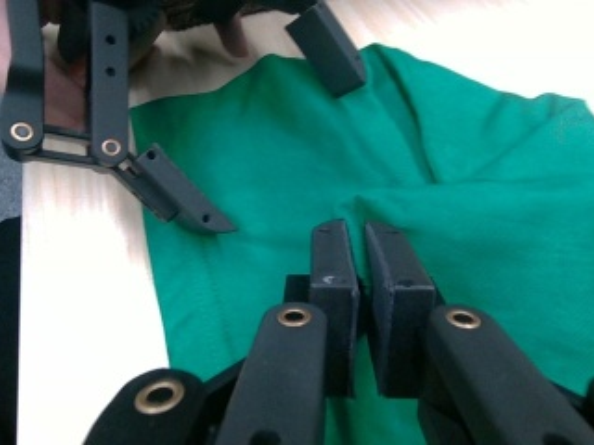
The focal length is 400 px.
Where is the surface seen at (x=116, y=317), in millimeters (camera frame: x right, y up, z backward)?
(-64, -34, -145)

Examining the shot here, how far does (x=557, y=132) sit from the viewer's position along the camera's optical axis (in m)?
0.161

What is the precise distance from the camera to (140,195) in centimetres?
13.8

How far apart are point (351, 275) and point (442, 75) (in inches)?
5.94

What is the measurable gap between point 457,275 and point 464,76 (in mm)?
116

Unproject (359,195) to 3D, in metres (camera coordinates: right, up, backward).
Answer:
(0.025, 0.011, -0.163)

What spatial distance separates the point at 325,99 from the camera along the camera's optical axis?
191mm

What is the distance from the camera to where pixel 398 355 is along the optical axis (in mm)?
75

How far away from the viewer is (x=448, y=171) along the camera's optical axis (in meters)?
0.168

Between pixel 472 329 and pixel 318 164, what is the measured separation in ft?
0.394

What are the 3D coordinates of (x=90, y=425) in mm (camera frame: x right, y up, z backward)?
(-64, -63, -127)

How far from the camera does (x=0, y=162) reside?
105.1 centimetres

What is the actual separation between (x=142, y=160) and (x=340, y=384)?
0.095m

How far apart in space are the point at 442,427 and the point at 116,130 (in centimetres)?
11.9

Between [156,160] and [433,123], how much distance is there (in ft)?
0.395

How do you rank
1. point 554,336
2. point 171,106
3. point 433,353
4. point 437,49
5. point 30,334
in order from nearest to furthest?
point 433,353 → point 554,336 → point 30,334 → point 171,106 → point 437,49

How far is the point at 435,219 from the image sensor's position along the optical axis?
13.2 centimetres

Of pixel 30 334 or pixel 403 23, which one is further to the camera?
pixel 403 23

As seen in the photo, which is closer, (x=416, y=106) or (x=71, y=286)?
(x=71, y=286)

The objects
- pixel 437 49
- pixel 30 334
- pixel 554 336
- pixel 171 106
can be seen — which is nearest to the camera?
pixel 554 336

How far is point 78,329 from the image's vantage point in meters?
0.143

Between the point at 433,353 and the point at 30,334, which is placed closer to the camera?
the point at 433,353

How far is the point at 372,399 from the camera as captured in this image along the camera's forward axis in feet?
0.316
